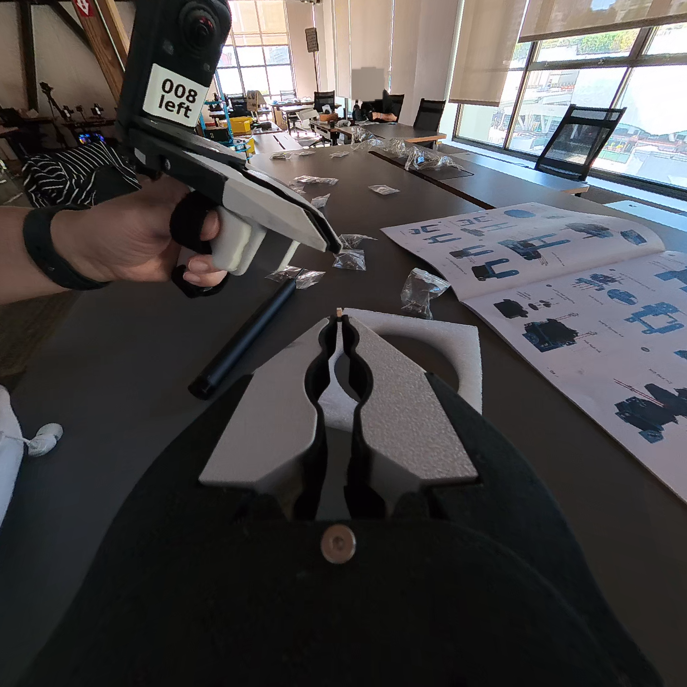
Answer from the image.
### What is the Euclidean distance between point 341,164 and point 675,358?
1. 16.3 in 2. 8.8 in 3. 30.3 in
3

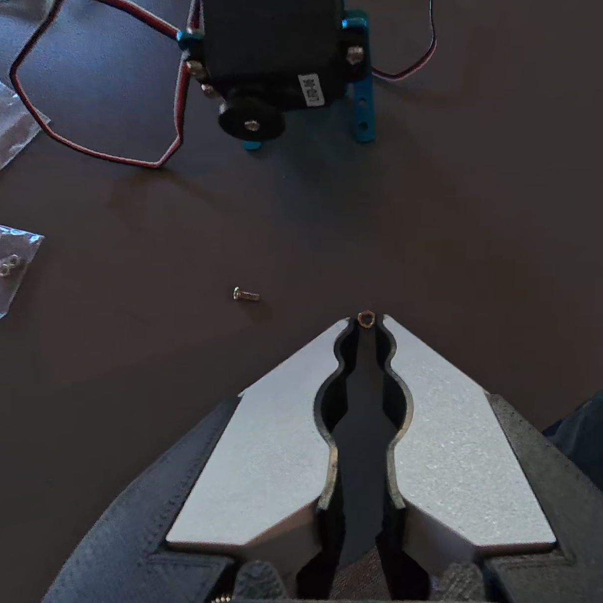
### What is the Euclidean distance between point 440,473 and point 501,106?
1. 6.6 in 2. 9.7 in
1

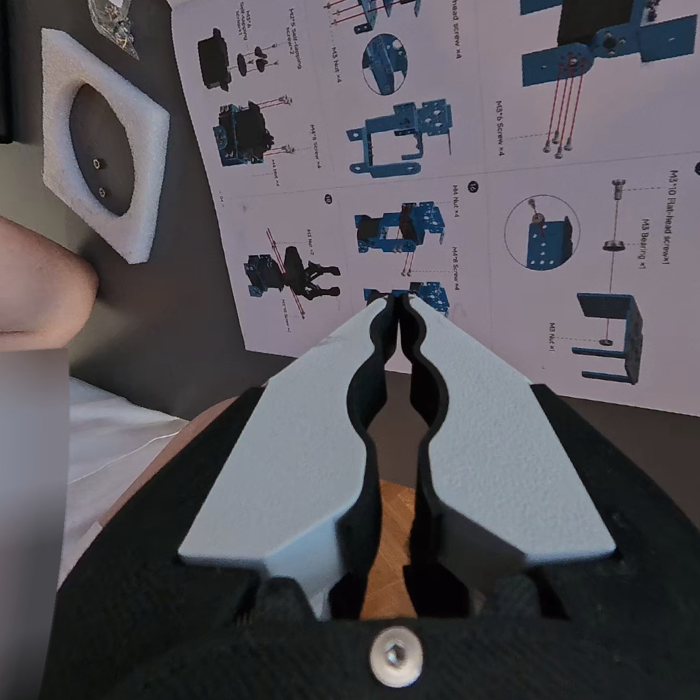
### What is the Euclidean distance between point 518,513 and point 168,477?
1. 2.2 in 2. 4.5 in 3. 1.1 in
1

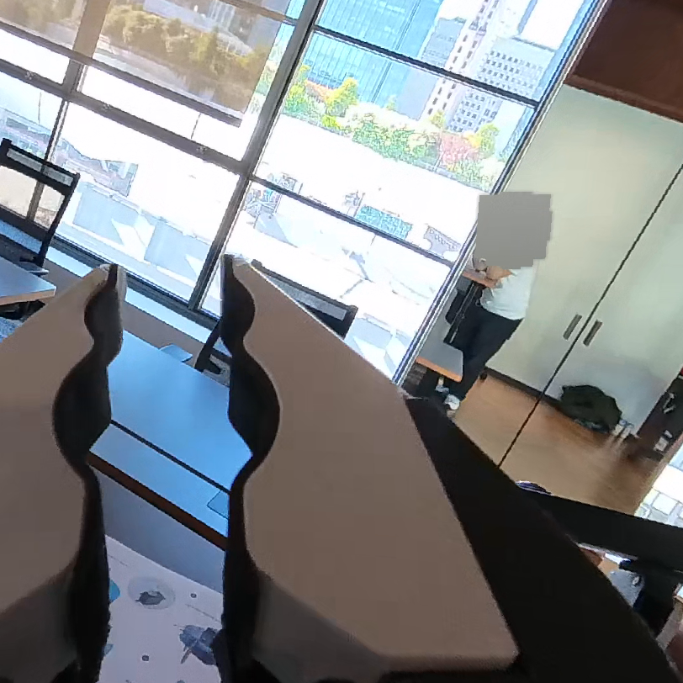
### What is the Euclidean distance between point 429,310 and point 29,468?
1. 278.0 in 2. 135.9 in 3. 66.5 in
2

